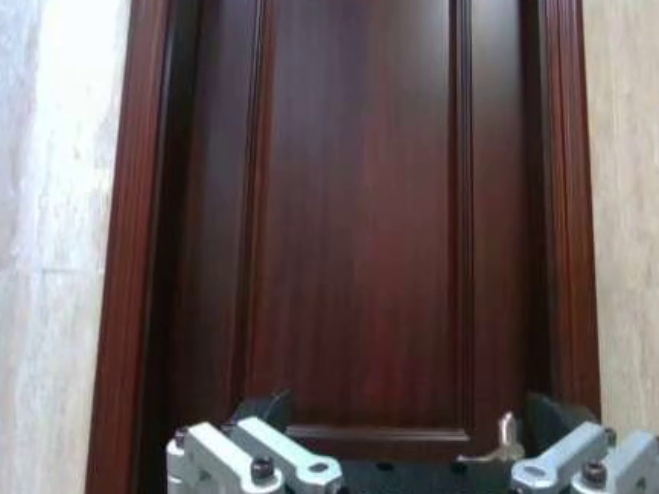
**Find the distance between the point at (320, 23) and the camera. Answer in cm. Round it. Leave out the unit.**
105

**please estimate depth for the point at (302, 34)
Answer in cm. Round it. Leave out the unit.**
105

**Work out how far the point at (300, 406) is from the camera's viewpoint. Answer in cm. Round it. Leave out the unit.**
95

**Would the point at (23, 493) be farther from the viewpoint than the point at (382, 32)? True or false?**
false

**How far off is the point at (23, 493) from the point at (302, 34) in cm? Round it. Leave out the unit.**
80

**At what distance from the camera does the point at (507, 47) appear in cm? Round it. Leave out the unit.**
99

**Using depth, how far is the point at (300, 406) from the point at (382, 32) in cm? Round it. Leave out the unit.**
59

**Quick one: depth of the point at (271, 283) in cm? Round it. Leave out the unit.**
99

